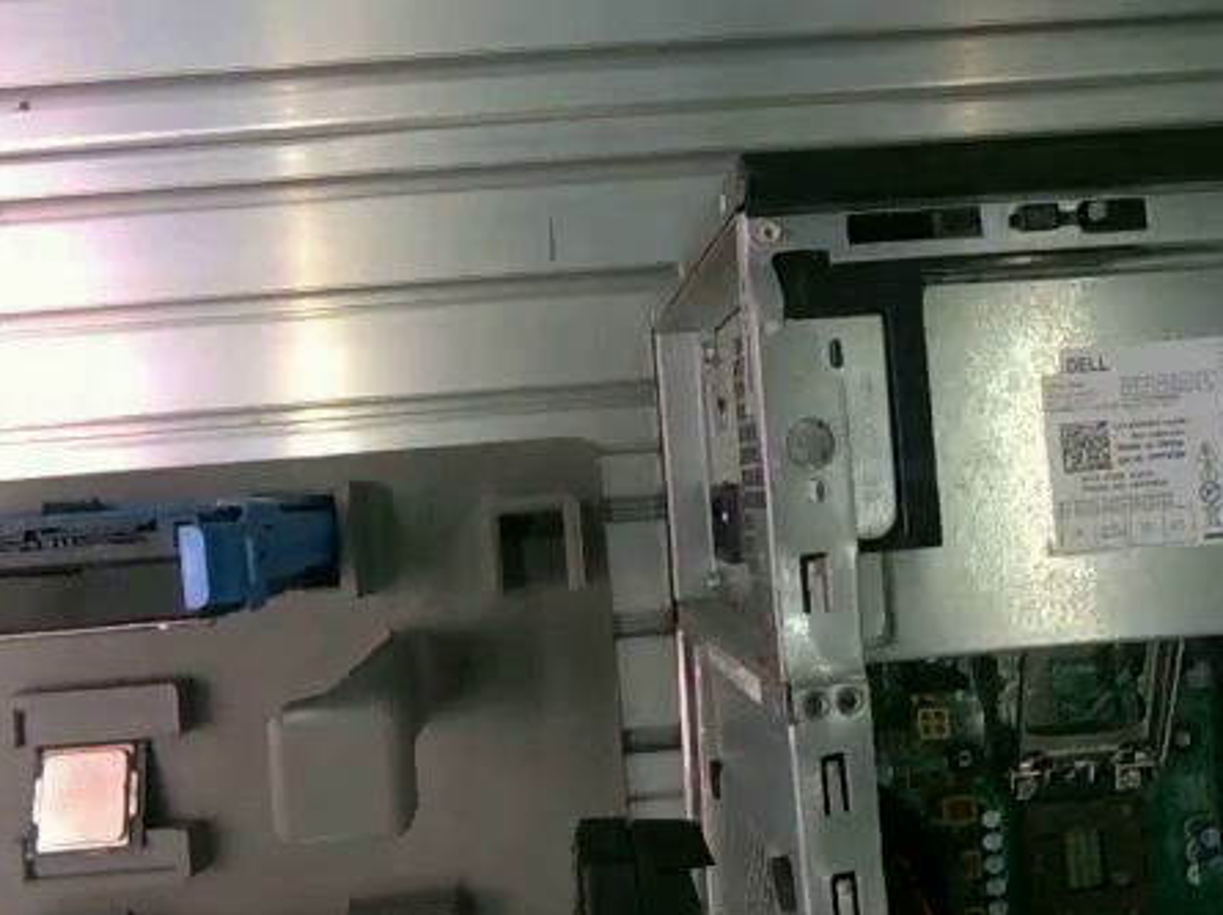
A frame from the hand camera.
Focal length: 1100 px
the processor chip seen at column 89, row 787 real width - 3.4cm
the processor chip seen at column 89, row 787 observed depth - 35.5cm
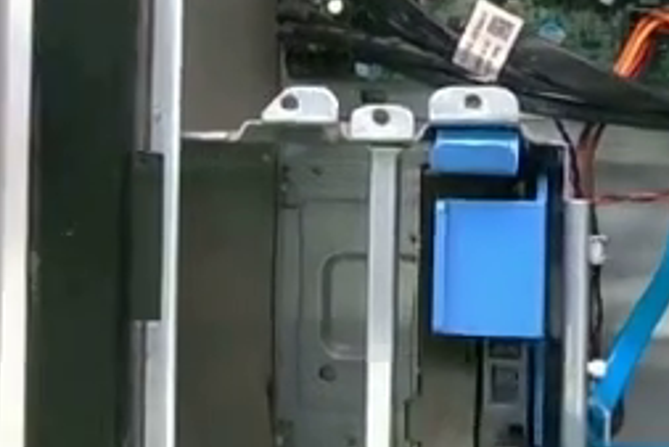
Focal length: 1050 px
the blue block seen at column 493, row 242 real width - 2.2cm
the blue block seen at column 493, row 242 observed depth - 20.2cm
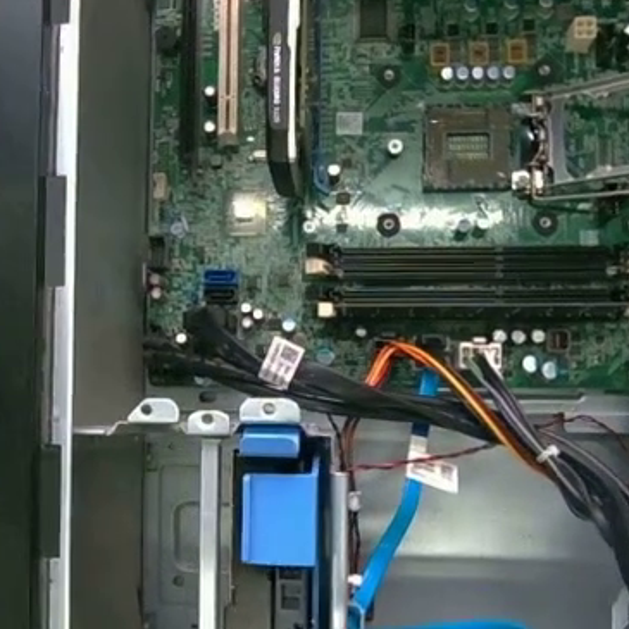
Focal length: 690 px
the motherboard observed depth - 33.6cm
